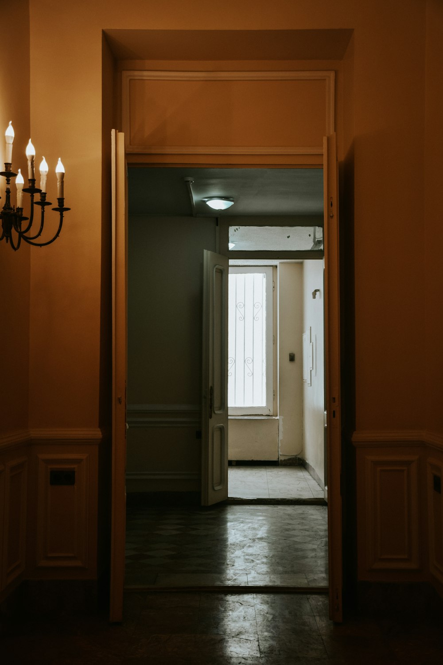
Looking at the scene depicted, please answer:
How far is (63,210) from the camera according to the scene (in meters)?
2.78

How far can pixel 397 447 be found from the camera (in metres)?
3.22

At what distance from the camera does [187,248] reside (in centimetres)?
609

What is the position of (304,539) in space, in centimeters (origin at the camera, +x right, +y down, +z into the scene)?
(66, 164, 458)

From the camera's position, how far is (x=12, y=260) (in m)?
3.04

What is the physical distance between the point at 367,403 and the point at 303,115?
178cm

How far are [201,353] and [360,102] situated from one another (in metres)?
3.24

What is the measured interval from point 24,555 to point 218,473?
288 centimetres

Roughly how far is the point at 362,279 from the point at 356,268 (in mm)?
68

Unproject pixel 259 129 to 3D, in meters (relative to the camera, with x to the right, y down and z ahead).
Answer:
(0.23, -1.24, 3.55)

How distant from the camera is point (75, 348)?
3244mm

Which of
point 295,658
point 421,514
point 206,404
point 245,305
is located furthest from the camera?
point 245,305

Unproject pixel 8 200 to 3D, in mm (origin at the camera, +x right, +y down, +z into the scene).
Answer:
(-952, -590, 2594)

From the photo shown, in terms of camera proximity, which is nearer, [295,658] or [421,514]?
[295,658]

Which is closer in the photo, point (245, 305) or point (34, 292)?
point (34, 292)

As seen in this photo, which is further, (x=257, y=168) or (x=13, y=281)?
(x=257, y=168)

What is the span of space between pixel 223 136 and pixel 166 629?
2780mm

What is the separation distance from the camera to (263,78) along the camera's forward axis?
3.56m

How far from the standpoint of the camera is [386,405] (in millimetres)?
3250

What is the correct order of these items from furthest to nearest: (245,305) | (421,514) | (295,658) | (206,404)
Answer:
(245,305), (206,404), (421,514), (295,658)

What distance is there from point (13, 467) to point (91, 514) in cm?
50

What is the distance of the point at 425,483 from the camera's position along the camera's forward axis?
10.5 feet

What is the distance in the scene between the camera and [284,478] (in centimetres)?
715
